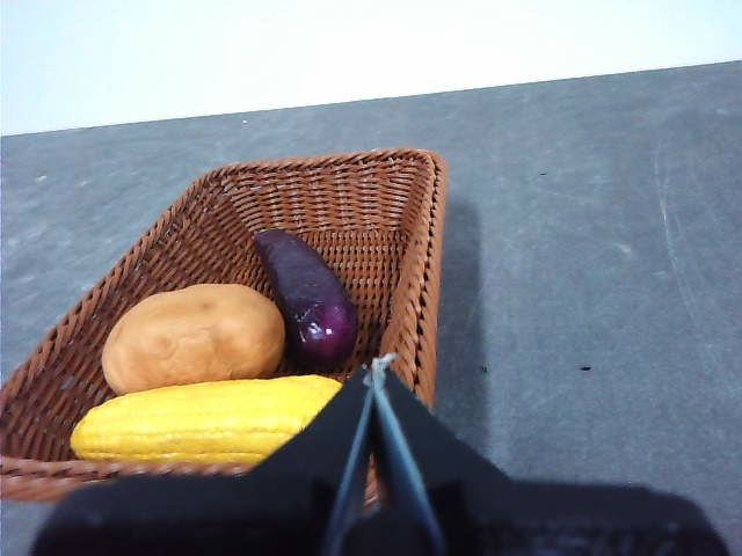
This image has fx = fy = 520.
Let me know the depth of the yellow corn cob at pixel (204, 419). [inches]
8.6
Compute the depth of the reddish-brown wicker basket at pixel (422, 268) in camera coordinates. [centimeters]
27.1
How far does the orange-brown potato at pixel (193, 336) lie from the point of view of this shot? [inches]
9.6
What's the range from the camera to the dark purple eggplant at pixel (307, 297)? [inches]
11.0
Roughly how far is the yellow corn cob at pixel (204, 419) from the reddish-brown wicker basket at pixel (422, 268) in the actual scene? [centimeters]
12.6
